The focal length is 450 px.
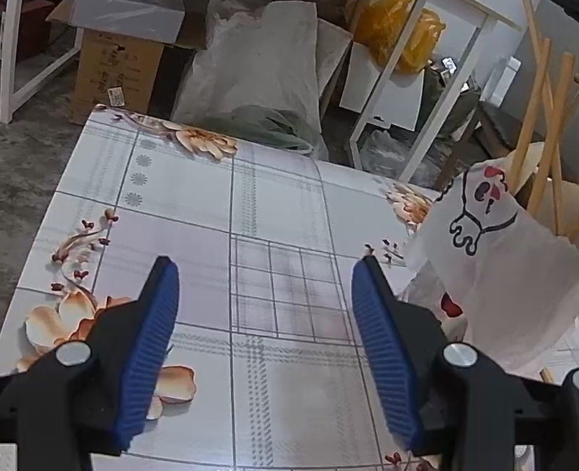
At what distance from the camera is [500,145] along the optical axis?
1.15m

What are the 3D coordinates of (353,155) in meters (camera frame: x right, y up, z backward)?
(0.226, 0.278, -1.544)

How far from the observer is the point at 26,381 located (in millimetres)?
69

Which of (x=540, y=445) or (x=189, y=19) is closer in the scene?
(x=540, y=445)

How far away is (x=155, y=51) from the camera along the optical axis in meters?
1.06

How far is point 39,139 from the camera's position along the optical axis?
3.416 feet

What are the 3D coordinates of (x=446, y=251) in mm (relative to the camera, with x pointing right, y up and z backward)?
(99, -13, -271)

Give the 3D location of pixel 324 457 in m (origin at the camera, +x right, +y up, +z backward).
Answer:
(0.023, -0.140, -0.256)

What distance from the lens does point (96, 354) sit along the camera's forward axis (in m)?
0.08

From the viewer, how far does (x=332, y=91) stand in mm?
1619

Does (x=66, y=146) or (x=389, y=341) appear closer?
(x=389, y=341)

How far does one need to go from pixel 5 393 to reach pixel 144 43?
3.735 feet

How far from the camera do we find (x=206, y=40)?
3.786ft

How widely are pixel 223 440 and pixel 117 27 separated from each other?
3.399ft

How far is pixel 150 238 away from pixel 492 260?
24.4 cm

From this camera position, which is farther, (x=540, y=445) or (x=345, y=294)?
(x=345, y=294)

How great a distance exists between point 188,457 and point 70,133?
1.11 metres

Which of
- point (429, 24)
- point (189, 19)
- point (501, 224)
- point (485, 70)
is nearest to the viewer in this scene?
point (501, 224)

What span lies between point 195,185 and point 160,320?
30.1 centimetres

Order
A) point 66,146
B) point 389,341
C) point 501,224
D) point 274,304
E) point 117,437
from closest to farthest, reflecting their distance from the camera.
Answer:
1. point 117,437
2. point 389,341
3. point 501,224
4. point 274,304
5. point 66,146

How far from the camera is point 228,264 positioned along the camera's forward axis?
34.8 centimetres

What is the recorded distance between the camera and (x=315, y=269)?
381mm

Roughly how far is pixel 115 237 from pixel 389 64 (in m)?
1.34
